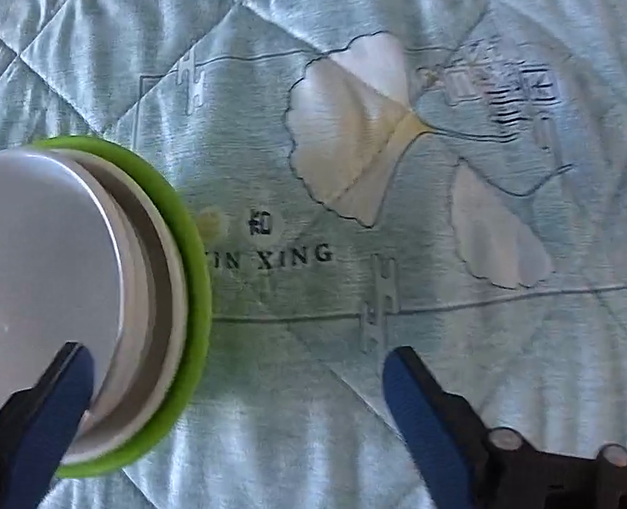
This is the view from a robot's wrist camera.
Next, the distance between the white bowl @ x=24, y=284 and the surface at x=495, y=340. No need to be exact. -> 0.18 m
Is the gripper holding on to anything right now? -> No, its fingers are apart and nothing is gripped between them.
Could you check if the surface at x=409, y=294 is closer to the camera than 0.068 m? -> no
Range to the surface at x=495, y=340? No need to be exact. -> 0.17 m
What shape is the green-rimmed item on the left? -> It looks round.
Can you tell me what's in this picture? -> A gripper's two dark fingers reach over a pale blue quilted cloth printed with leaf shapes and lettering, with pale round dishware and a green rim at the left.
